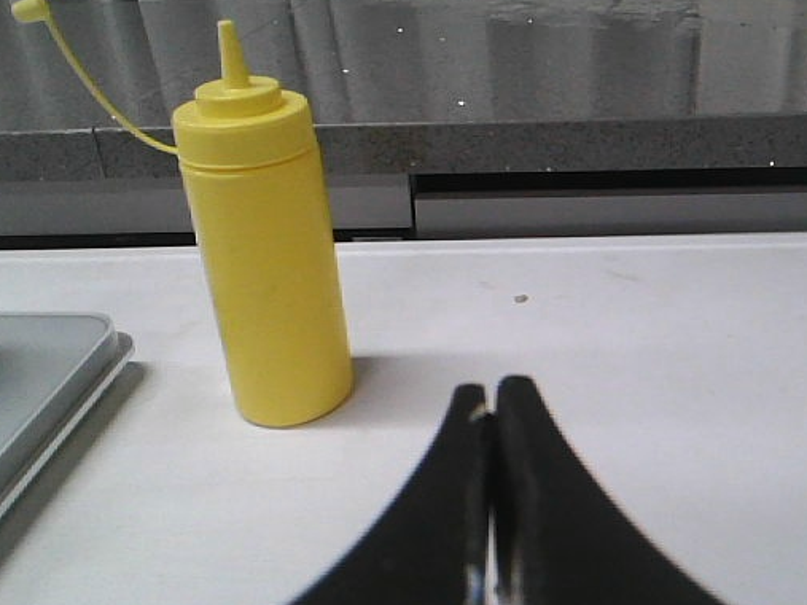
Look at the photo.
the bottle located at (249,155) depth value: 34.0 centimeters
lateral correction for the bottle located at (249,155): left: 11.0 centimeters
